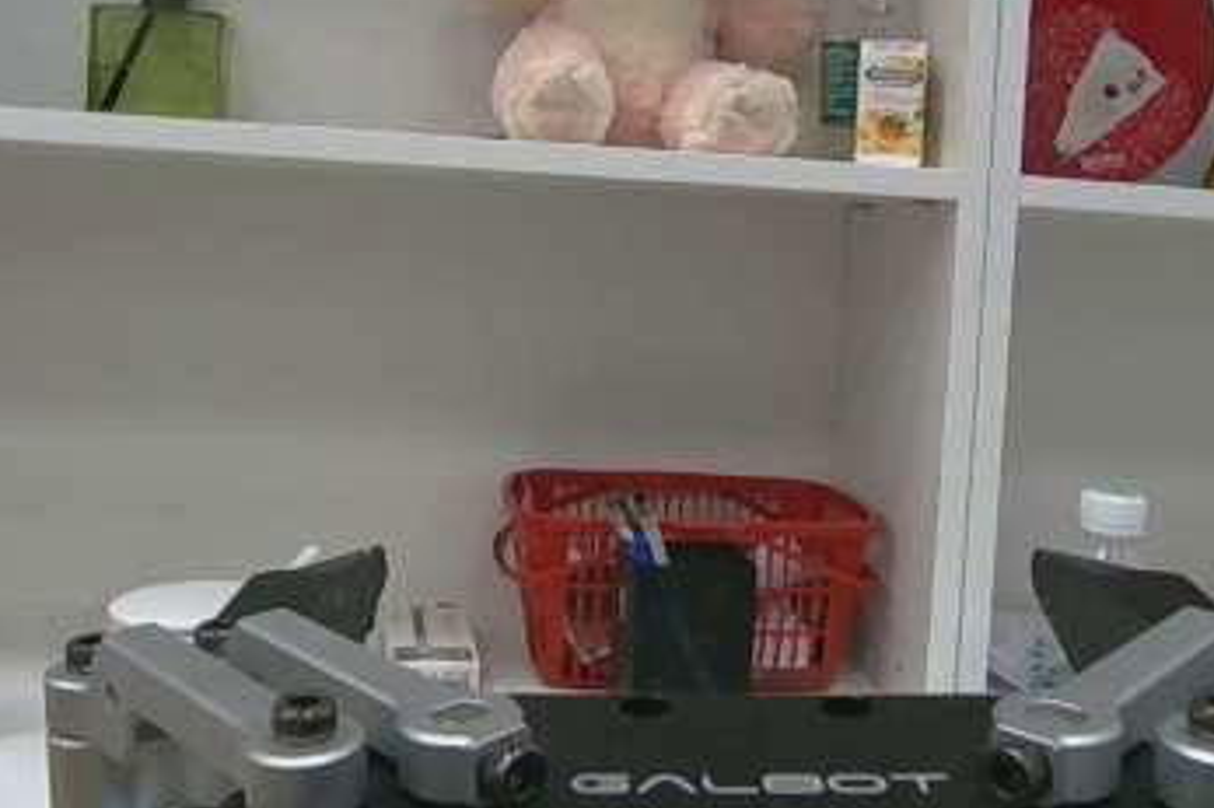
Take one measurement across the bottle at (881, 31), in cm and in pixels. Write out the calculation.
Real span ~ 5.8 cm
Opposite edges: (827, 27), (914, 34)
Span in the image = sqrt((914 - 827)**2 + (34 - 27)**2) = 87 px
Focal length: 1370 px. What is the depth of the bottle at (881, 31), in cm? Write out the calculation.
Distance = focal length * real span / span in the image = 1370 * 5.8 / 87 = 91.3 cm
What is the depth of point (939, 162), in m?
0.858
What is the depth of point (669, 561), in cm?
83.6
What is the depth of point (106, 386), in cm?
98.6
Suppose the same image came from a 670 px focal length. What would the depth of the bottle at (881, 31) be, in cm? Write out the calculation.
Distance = focal length * real span / span in the image = 670 * 5.8 / 87 = 44.7 cm
